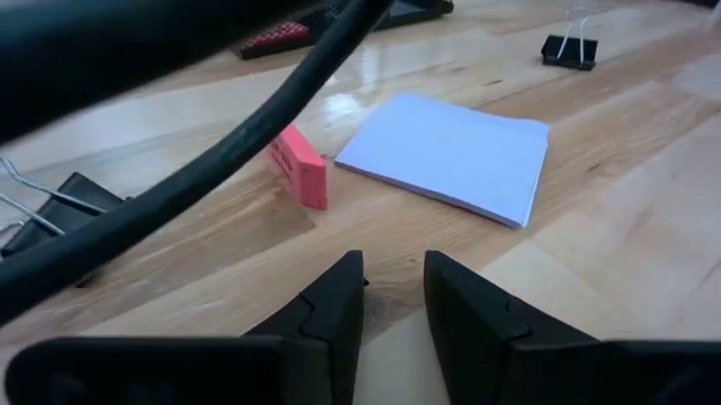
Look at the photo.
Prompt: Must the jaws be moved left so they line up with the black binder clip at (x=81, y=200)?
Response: Yes.

